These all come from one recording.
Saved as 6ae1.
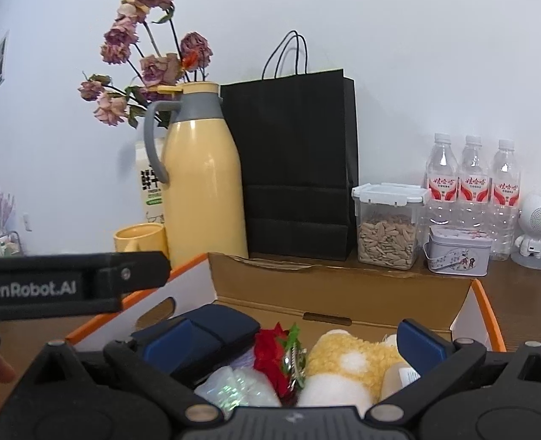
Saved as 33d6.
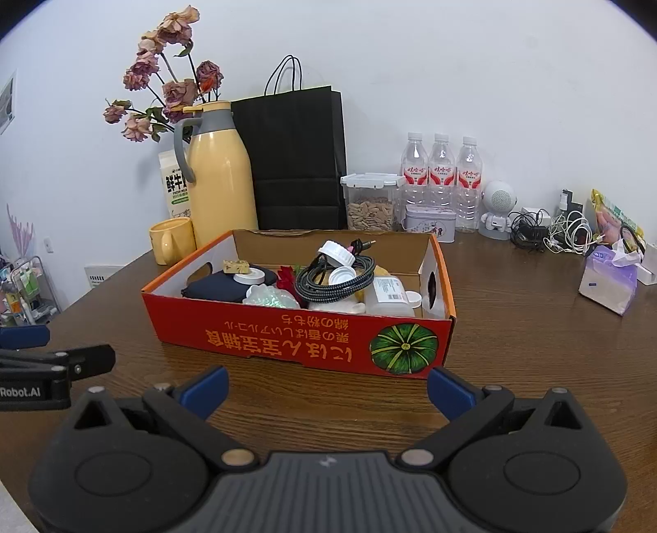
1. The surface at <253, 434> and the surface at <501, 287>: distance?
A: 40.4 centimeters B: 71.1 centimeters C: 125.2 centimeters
A
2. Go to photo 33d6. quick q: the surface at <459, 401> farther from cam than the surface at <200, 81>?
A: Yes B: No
B
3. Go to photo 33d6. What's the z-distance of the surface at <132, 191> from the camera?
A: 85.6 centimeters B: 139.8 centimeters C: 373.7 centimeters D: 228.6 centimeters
A
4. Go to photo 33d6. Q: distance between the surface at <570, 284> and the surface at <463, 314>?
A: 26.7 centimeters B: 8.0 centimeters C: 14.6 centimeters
A
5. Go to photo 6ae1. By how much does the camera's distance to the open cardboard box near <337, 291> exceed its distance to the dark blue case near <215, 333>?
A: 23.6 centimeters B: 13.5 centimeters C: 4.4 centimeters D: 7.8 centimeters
D
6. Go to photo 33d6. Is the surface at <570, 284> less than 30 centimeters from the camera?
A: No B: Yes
A
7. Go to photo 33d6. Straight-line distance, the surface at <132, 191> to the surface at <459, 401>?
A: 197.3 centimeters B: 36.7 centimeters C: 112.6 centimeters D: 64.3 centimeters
C
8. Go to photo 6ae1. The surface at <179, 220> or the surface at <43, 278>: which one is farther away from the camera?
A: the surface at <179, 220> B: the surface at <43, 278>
A
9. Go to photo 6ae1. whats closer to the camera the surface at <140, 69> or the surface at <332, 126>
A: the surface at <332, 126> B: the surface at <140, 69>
A
